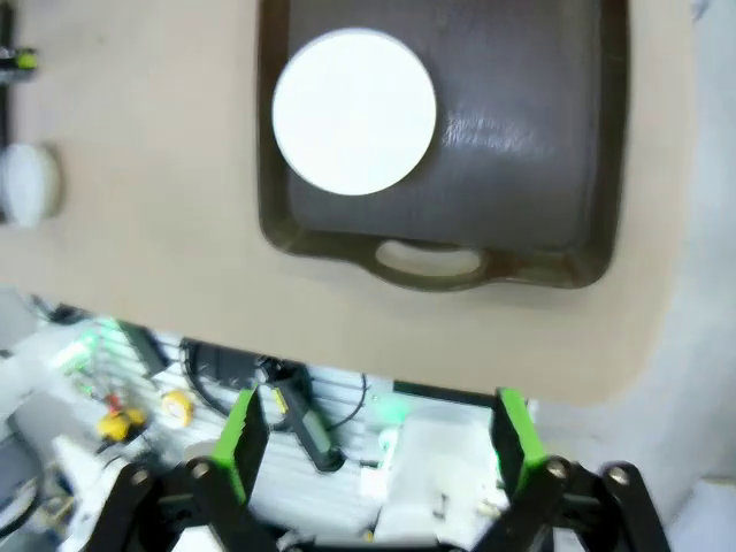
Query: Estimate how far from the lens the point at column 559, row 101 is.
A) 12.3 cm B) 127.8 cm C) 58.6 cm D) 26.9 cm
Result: D
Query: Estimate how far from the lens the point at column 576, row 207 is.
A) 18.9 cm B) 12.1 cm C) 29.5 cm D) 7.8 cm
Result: C
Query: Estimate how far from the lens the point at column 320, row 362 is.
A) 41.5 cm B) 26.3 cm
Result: A
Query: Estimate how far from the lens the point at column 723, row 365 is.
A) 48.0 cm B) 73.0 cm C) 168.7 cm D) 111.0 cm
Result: D
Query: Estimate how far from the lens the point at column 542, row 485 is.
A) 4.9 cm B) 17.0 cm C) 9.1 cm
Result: C
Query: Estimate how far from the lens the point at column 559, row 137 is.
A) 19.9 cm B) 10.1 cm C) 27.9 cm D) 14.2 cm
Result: C
